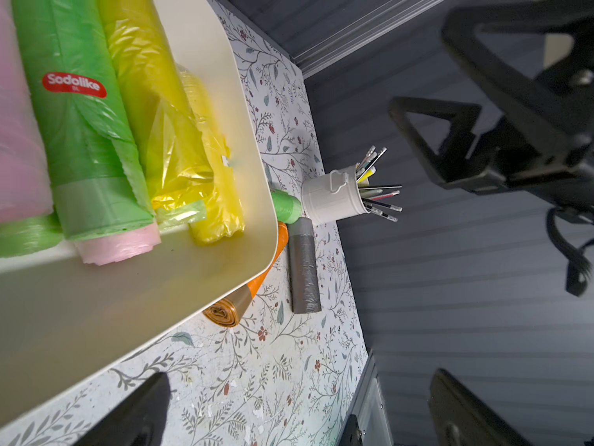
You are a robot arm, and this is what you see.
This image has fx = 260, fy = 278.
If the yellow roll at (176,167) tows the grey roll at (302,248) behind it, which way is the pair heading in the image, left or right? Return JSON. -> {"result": "left"}
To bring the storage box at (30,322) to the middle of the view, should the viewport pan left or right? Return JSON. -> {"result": "left"}
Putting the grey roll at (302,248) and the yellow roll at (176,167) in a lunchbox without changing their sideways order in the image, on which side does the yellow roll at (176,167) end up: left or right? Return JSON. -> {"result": "left"}
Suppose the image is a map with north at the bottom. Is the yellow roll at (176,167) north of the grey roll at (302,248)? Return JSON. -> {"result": "no"}
